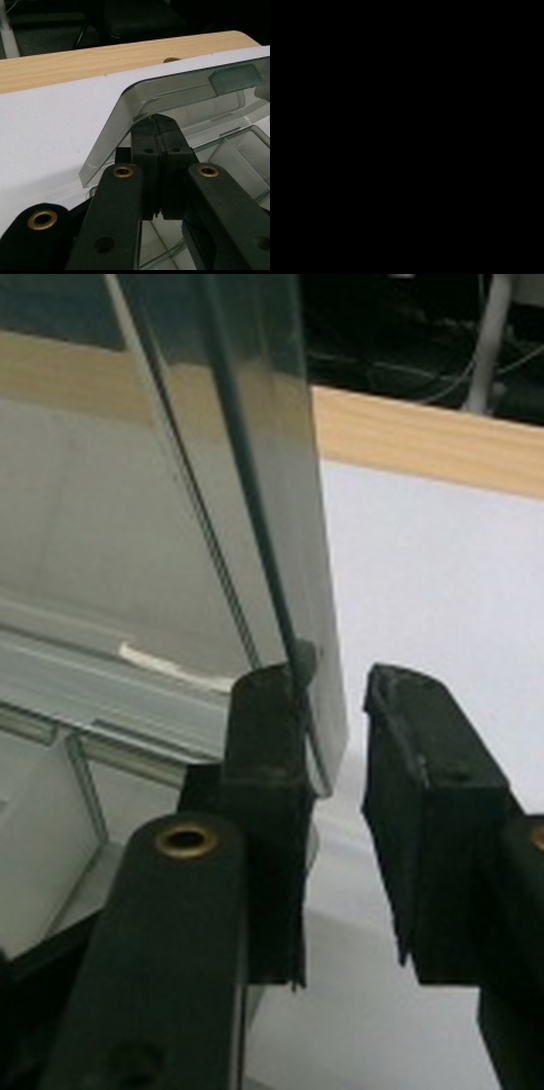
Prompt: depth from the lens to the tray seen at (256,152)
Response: The image puts the tray seen at (256,152) at a depth of 251mm.

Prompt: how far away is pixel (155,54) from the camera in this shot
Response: Pixel (155,54) appears at a camera distance of 432mm.

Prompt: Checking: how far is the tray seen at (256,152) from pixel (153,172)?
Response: The distance separating the tray seen at (256,152) and pixel (153,172) is roughly 206mm.

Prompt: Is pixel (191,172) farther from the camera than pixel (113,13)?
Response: No.

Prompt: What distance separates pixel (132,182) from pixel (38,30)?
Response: The real-world distance between pixel (132,182) and pixel (38,30) is approximately 1649mm.

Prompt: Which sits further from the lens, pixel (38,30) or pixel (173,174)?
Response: Of the pair pixel (173,174) and pixel (38,30), the one farther out is pixel (38,30).

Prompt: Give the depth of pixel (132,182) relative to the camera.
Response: Looking through the camera, pixel (132,182) is about 69mm away.

